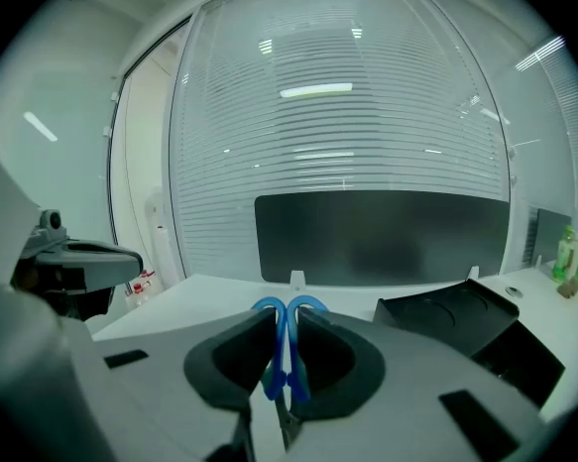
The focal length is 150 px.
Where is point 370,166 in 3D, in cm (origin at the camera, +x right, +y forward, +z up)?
(20.6, 33.7, 16.6)

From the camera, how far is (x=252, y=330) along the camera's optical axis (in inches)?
3.02

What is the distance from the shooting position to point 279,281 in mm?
403

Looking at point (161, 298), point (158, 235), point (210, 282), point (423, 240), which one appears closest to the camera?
point (423, 240)

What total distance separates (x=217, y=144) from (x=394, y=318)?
59.5cm

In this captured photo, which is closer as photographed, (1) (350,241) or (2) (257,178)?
(1) (350,241)

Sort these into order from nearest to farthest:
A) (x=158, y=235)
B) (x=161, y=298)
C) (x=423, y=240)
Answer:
(x=423, y=240), (x=161, y=298), (x=158, y=235)

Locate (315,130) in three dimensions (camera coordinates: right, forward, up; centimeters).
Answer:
(7.1, 35.0, 26.6)

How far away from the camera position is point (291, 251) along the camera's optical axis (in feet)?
1.238

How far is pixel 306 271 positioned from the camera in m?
0.379

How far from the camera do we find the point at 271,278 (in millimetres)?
407

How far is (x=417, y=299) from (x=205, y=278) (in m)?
0.596

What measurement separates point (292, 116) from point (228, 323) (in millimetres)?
465

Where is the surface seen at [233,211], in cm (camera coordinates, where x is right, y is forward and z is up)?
(-16.9, 43.8, 6.0)

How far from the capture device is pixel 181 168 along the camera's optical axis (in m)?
0.454

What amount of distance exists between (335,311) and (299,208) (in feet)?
0.814

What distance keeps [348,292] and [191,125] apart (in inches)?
29.26

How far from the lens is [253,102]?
1.200 ft

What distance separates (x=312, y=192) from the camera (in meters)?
0.338

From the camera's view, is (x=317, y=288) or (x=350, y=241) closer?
(x=350, y=241)

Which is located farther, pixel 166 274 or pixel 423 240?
pixel 166 274

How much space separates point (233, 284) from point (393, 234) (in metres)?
0.469

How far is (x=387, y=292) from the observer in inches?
12.95
